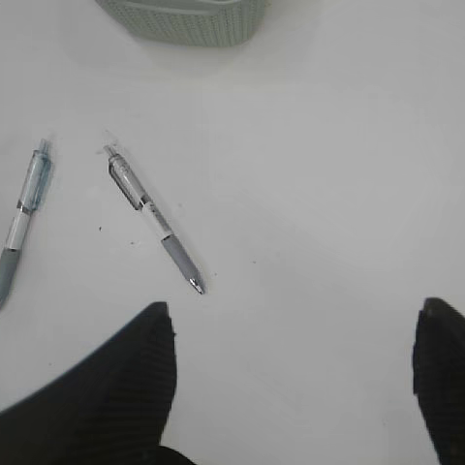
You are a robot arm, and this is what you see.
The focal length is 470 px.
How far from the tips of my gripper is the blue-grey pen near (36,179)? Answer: approx. 35.9 cm
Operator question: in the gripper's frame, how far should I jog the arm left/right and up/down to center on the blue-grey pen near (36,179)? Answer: left 20.9 cm, then down 6.7 cm
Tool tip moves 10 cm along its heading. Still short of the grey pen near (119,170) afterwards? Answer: yes
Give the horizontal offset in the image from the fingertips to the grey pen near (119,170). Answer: left 14.0 cm
